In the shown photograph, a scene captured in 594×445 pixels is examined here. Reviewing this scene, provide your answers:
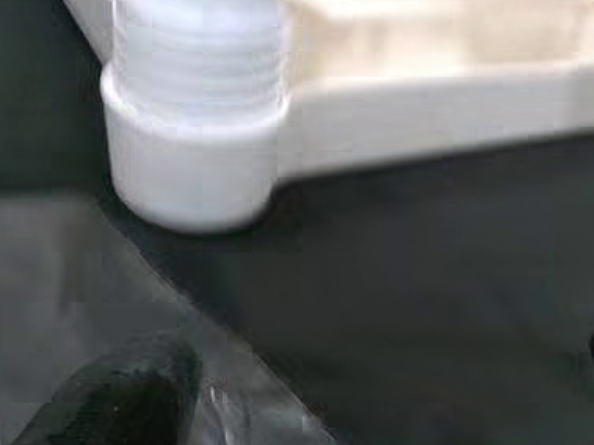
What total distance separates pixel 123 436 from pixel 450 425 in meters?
0.12

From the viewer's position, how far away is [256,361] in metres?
0.18

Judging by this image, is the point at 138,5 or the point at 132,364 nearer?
the point at 132,364

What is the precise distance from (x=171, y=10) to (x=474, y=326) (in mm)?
135

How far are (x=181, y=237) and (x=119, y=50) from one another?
0.197 ft

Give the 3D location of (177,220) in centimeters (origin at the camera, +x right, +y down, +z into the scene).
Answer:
(-3.9, 0.0, 21.9)

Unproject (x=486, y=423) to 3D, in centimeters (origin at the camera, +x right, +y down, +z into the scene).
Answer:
(5.5, 5.8, 17.6)

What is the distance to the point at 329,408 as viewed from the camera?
172mm

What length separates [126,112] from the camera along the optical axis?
20.6 cm

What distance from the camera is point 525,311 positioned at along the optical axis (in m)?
0.22

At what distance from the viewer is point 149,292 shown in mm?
194

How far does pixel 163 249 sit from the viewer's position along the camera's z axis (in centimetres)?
21.0

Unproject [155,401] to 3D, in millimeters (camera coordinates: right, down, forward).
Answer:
(-18, 23, 82)

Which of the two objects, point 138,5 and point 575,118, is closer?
point 138,5

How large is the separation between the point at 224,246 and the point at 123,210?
0.120ft

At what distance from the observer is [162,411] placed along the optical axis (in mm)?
83

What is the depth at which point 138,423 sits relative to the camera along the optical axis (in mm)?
76

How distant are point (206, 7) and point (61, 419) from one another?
0.454ft

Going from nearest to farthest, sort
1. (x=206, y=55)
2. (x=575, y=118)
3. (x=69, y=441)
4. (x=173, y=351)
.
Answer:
(x=69, y=441) < (x=173, y=351) < (x=206, y=55) < (x=575, y=118)

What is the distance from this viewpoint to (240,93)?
0.645ft

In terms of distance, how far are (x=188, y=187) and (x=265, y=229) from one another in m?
0.03

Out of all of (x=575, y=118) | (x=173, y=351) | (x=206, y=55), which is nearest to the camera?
(x=173, y=351)
